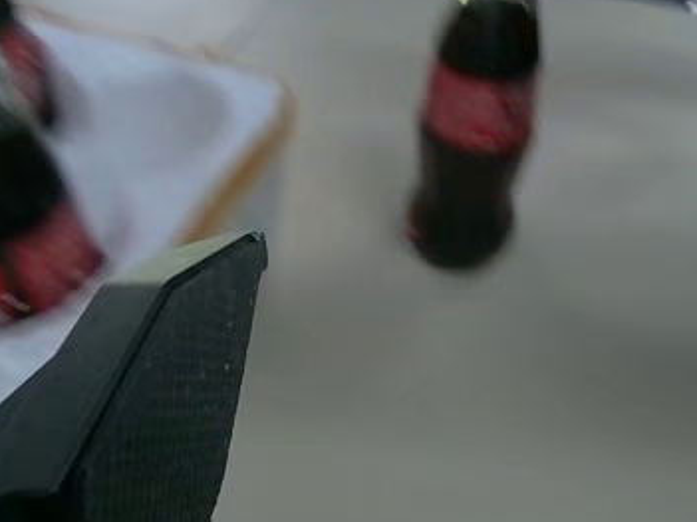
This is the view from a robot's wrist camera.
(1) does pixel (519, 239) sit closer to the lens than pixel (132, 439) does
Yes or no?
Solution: No.
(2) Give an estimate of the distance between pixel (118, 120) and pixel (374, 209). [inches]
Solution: 6 inches.
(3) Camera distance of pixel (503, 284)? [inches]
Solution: 15 inches.
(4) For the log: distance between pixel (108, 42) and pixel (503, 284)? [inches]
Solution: 8 inches.
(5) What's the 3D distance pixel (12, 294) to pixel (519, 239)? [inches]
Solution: 10 inches.
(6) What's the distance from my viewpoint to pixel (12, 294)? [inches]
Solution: 9 inches.
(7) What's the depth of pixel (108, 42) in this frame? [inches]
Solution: 13 inches.
